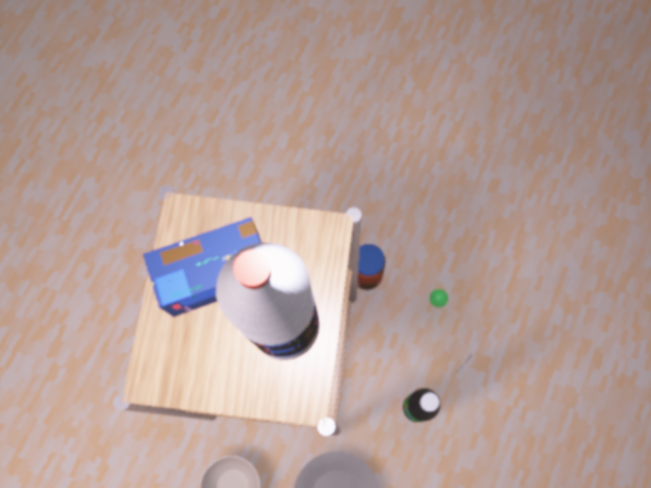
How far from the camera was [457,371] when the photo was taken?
1412mm

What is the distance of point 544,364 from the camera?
141.1 cm

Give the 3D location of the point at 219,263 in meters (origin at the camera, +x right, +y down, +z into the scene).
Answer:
(-0.125, 0.023, 0.824)

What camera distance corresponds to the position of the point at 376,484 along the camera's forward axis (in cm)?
134.0

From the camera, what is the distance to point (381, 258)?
1340 millimetres

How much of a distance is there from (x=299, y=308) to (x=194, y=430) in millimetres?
861

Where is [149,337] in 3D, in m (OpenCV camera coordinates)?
(-0.220, 0.117, 0.876)

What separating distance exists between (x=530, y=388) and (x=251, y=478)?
23.21 inches

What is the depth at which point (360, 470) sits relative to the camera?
1355mm

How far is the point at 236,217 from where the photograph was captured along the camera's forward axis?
0.915 m

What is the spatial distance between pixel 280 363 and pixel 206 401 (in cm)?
10.0

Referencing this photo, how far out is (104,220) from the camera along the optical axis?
1.529 metres

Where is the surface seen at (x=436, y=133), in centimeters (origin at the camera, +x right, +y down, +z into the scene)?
(25.3, -25.2, 155.9)

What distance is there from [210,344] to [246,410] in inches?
3.67

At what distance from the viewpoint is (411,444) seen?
137.9cm

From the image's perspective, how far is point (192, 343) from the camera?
872mm

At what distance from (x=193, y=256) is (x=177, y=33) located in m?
0.986
